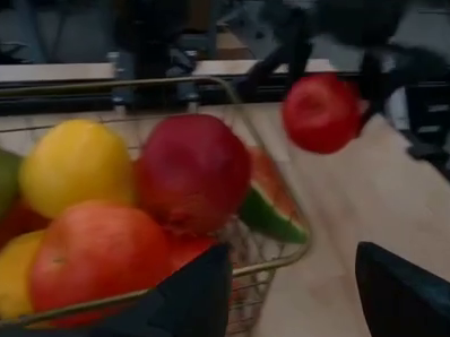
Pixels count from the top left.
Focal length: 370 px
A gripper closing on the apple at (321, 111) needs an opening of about eight centimetres.
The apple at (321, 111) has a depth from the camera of thirty-five centimetres.
